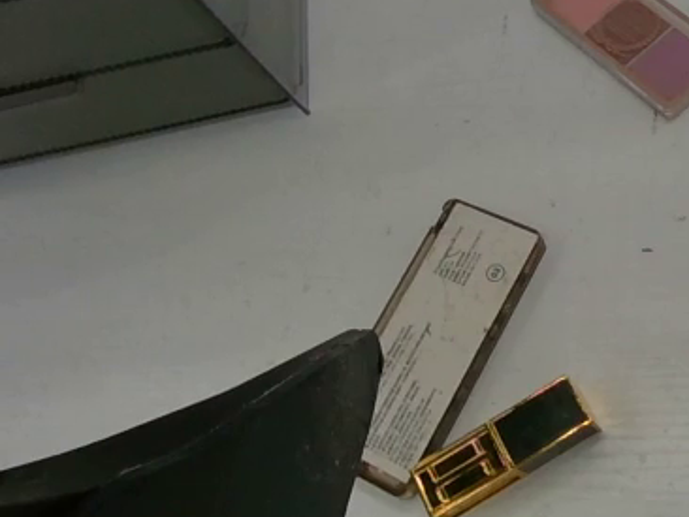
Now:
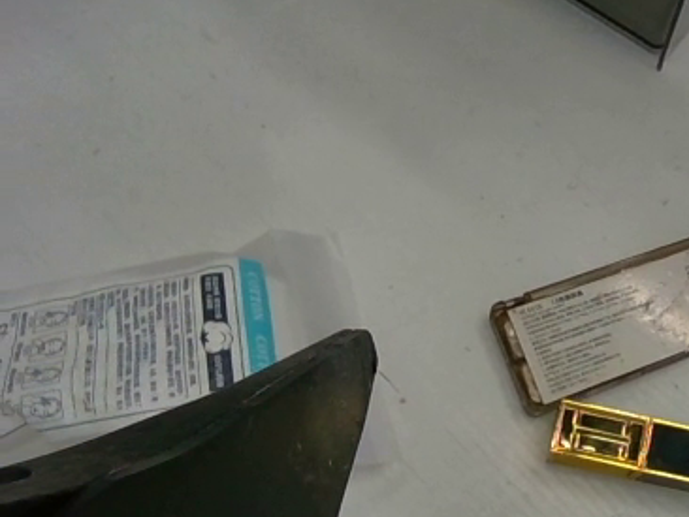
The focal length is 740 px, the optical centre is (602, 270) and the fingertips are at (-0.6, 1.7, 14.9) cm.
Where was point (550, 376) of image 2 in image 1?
[395, 456]
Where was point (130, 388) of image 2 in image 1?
out of view
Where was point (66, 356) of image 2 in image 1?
out of view
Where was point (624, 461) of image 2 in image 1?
[496, 474]
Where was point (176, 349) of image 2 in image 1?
out of view
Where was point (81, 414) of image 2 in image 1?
out of view
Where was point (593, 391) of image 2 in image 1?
[438, 438]
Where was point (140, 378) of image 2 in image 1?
out of view
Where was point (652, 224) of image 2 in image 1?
[389, 259]
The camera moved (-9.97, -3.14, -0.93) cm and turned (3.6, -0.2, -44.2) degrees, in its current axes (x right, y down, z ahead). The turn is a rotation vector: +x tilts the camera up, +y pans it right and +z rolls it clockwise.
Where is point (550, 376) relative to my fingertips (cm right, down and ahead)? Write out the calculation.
In image 1: (395, 456)
Lens distortion: small
Without the rotation = (395, 456) rotated by (-3.6, 0.2, 44.2) degrees = (307, 302)
Shift in x = 307 - 550 = -243 px
Pixels from centre = 307 - 602 = -295 px
Depth = (focal length · move right - pixels from centre · move ahead) / shift = (740 · (-9.97) - (-295) · (-0.93)) / (-243) = (-7377.8 - 274.35) / (-243) = -7652.15 / (-243) = 31.5 cm
Right of the camera = (x - centre x) · depth / focal length = (550 - 602) · 31.5 / 740 = -2.2 cm
Down from the camera = (y - centre y) · depth / focal length = (376 - 270) · 31.5 / 740 = 4.5 cm
Offset = (right, down, depth) - fingertips = (-2.2, 4.5, 31.5) - (-0.6, 1.7, 14.9) = (-1.6, 2.8, 16.6) cm
Between the fingers? no
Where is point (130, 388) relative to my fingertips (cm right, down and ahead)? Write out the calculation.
In image 1: out of view, so can't triangulate
Depth by eye ≈ 24.8 cm
Right of the camera ≈ -16.0 cm
Down from the camera ≈ 4.0 cm
Offset = (right, down, depth) - fingertips = (-16.0, 4.0, 24.8) - (-0.6, 1.7, 14.9) = (-15.4, 2.3, 9.9) cm
Between the fingers? no
